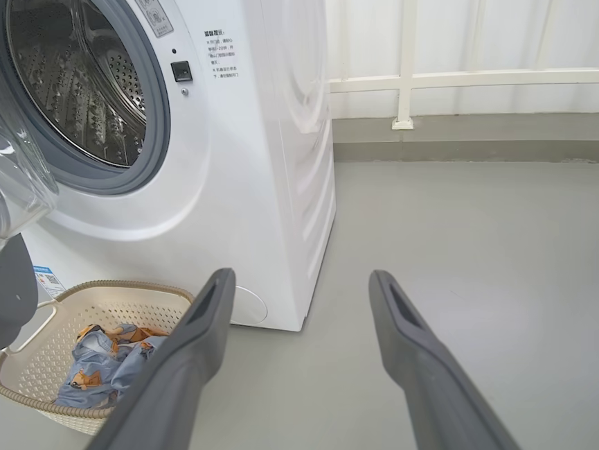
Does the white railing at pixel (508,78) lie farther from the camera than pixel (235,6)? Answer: Yes
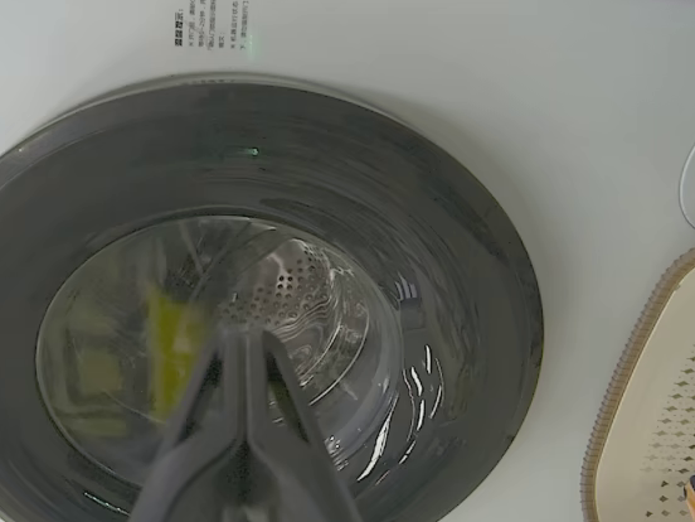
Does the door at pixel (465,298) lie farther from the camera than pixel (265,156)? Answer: Yes
